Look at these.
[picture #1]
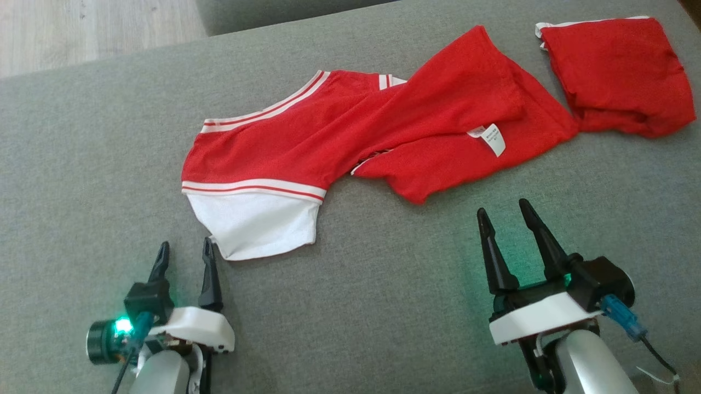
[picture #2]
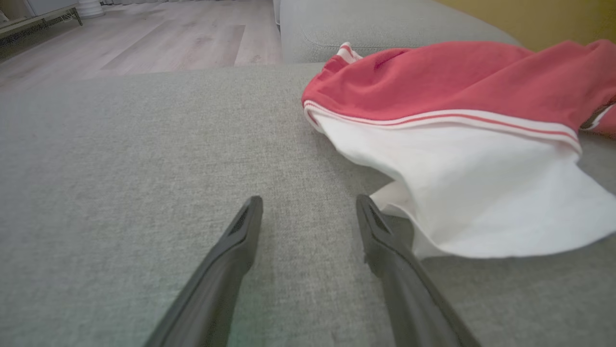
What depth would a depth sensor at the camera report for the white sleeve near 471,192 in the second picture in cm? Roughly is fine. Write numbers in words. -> Eleven centimetres
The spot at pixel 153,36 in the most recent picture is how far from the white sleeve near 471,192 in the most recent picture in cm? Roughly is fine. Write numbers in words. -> Two hundred twenty-two centimetres
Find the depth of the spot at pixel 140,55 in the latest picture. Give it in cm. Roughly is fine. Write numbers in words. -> One hundred thirty-five centimetres
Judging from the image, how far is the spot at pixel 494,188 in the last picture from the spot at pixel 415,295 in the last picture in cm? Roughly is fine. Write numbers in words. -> Eight centimetres
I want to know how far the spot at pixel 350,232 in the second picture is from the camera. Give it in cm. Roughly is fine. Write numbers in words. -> Ten centimetres
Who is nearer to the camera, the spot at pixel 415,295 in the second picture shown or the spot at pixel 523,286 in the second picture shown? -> The spot at pixel 415,295 in the second picture shown
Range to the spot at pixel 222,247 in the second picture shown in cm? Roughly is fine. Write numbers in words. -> Seven centimetres
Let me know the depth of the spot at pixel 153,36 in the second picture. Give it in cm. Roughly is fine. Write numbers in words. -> One hundred sixty-five centimetres
